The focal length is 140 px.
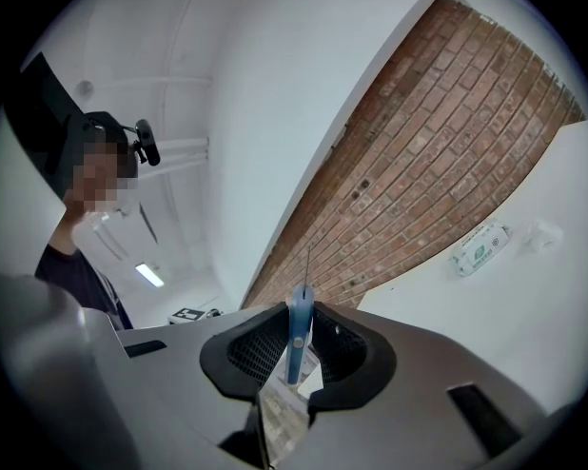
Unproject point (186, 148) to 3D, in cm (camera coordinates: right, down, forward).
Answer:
(-116.5, -92.4, 122.1)

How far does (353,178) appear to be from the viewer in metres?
0.604

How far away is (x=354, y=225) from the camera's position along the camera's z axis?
0.682m

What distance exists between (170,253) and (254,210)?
3246mm

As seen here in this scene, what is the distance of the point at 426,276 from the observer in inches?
15.51

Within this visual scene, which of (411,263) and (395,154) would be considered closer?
(395,154)

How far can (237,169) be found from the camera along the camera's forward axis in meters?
1.043

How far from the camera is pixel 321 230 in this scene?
84.8cm

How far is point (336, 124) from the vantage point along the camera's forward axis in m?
0.465

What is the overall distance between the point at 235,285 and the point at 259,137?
2451mm

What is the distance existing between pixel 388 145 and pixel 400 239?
397 mm

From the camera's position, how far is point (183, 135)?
118.2 cm

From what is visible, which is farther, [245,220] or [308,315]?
[245,220]

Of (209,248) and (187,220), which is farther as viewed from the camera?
(209,248)

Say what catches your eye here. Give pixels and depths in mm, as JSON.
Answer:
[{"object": "knife", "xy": [298, 333], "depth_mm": 103}]

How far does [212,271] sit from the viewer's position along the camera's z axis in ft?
14.080

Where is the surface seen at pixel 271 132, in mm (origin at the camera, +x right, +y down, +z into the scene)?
(-122, -544, 669)

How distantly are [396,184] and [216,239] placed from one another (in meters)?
2.506
